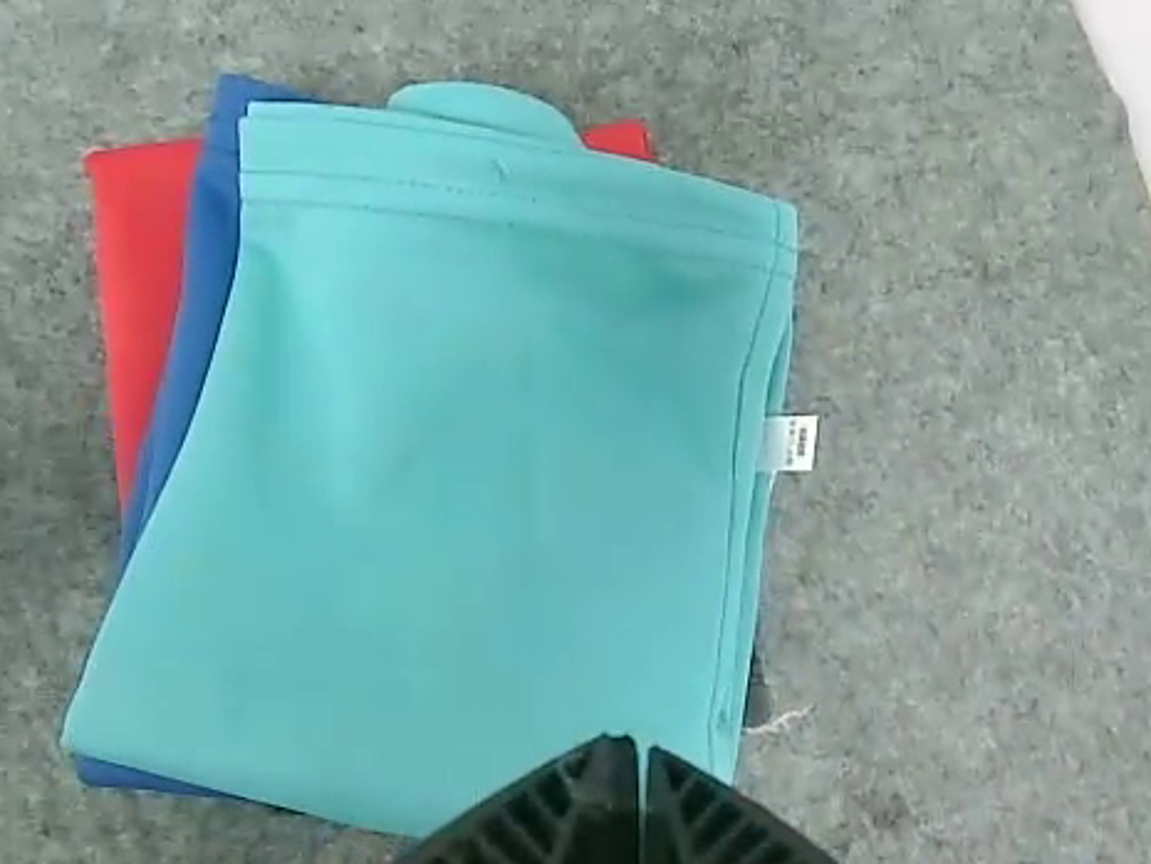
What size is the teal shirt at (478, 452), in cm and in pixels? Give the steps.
Actual size: about 16.5 cm
Edges: (378, 827), (566, 124)
Apparent size = sqrt((566 - 378)^2 + (827 - 124)^2) = 728 px
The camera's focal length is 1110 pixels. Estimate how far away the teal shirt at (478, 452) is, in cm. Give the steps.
Distance = focal length * actual size / apparent size = 1110 * 16.5 / 728 = 25.2 cm
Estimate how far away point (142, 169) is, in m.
0.284
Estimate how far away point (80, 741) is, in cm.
23.9
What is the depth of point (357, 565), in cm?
25.0
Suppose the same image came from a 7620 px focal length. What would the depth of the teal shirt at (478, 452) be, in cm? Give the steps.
Distance = focal length * actual size / apparent size = 7620 * 16.5 / 728 = 172.7 cm
